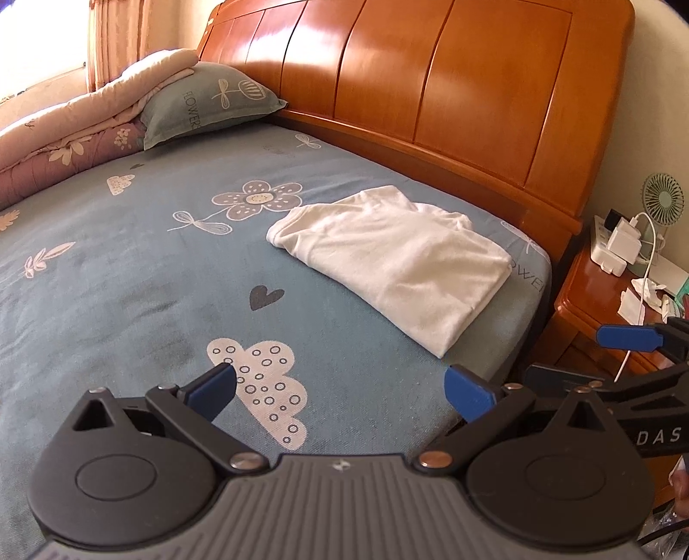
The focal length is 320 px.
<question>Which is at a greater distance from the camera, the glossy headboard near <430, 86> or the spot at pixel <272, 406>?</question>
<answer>It would be the glossy headboard near <430, 86>.</answer>
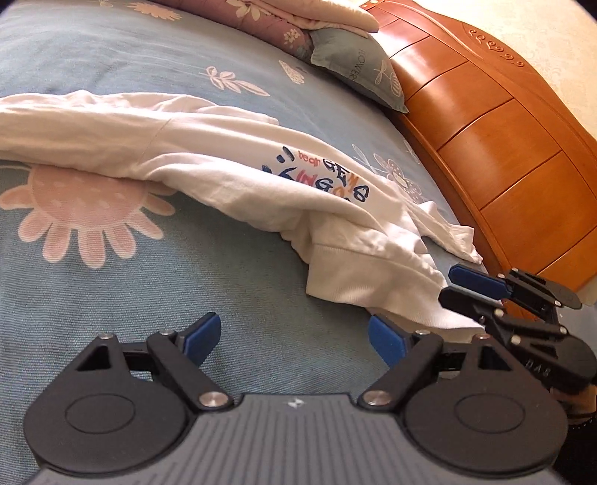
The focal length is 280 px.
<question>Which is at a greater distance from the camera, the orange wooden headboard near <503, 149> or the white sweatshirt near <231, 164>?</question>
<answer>It would be the orange wooden headboard.</answer>
